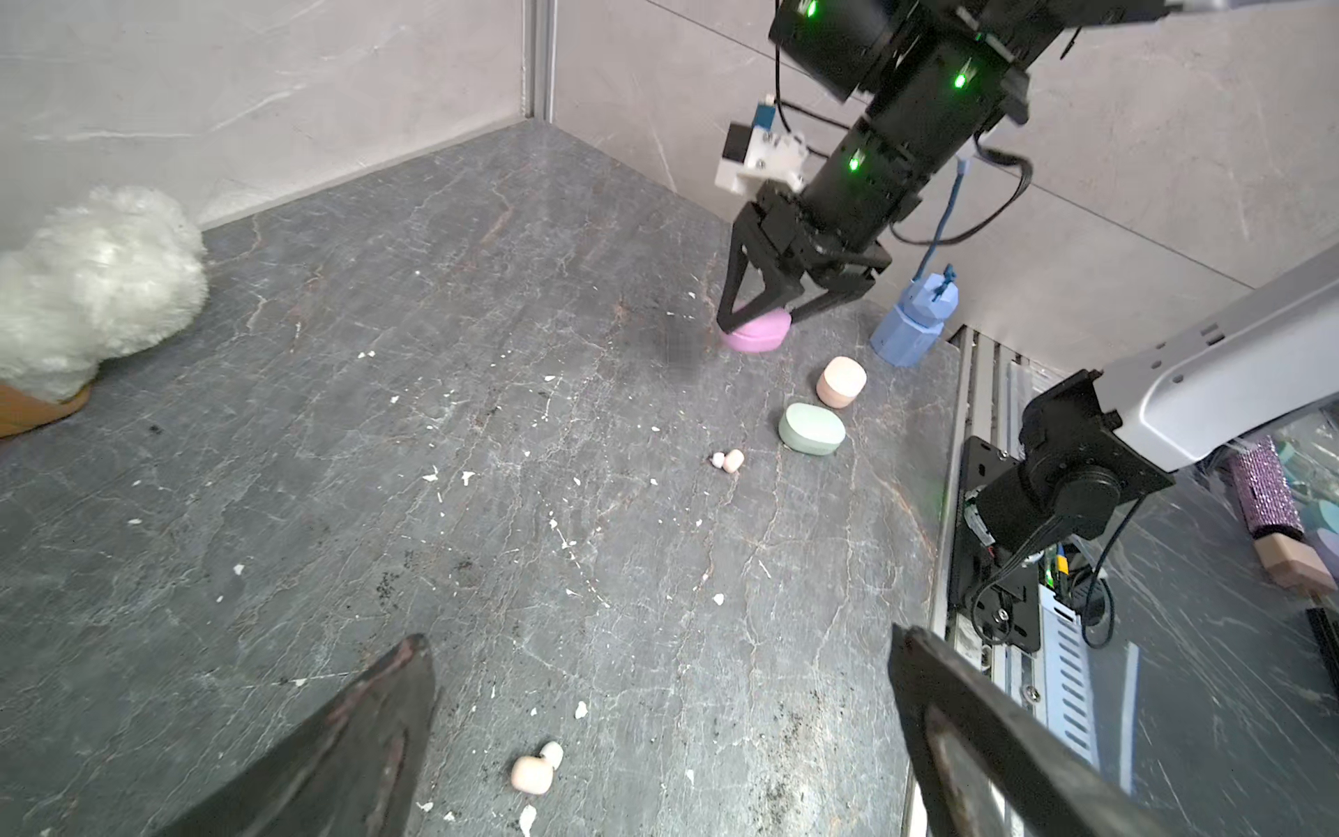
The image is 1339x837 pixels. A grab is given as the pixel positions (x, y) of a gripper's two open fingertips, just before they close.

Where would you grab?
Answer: [[762, 425], [849, 446]]

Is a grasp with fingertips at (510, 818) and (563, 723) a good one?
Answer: Yes

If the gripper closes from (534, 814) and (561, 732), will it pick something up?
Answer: Yes

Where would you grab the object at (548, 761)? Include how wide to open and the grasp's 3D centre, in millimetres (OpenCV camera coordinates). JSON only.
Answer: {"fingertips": [[497, 758], [576, 774]], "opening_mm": 44, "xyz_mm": [-72, 189, 255]}

